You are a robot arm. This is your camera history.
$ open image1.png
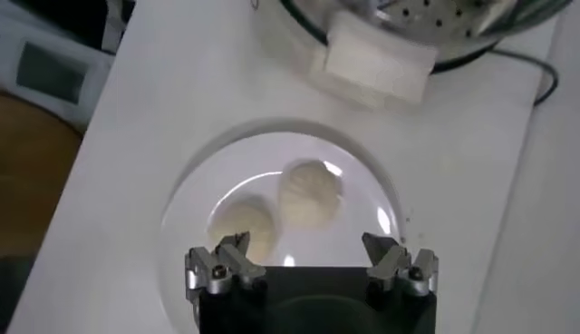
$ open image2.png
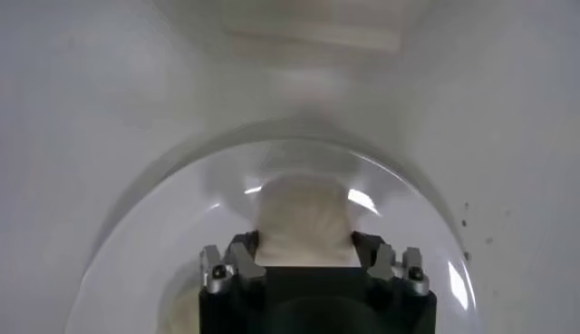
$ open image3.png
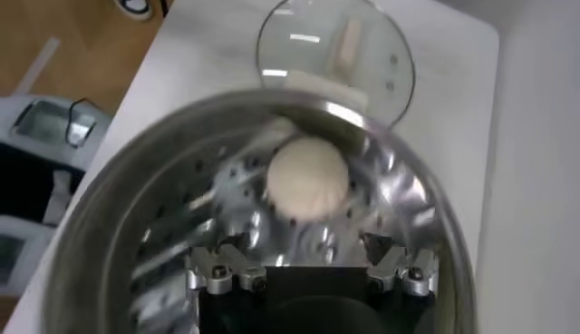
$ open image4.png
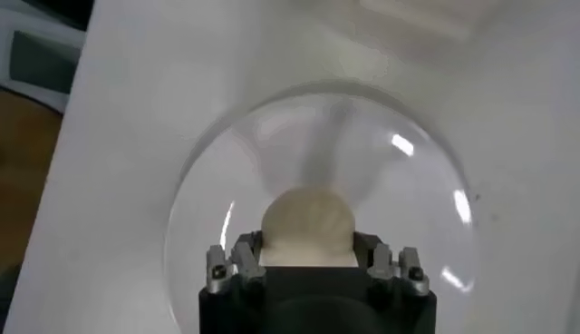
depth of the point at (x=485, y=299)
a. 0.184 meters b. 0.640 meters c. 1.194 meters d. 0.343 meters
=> d
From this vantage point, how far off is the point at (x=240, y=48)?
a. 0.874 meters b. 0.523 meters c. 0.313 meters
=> c
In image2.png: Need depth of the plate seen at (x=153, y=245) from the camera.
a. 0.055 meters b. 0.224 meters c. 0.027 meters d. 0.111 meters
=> b
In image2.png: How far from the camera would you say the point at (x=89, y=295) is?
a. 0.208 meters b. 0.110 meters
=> a
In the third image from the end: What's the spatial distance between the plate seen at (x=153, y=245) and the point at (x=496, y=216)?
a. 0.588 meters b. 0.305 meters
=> b
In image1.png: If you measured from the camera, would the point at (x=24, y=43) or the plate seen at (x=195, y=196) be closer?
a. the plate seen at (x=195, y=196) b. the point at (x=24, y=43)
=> a
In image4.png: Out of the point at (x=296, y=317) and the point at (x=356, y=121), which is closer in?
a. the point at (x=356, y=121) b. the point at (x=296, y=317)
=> b
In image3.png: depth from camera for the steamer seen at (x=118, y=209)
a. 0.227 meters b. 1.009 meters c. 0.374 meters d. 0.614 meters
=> a
